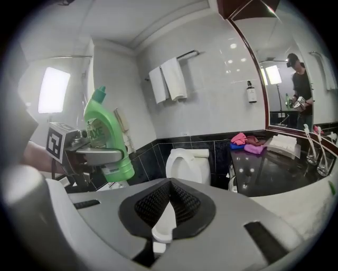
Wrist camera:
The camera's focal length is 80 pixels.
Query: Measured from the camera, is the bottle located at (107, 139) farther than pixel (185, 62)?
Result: No
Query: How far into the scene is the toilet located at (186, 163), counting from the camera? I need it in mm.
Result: 666 mm
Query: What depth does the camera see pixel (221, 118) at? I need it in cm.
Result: 61.0 cm
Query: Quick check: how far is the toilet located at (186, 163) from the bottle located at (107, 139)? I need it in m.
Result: 0.630 m
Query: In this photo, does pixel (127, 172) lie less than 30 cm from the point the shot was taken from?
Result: Yes
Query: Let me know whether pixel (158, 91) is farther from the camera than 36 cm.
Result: Yes
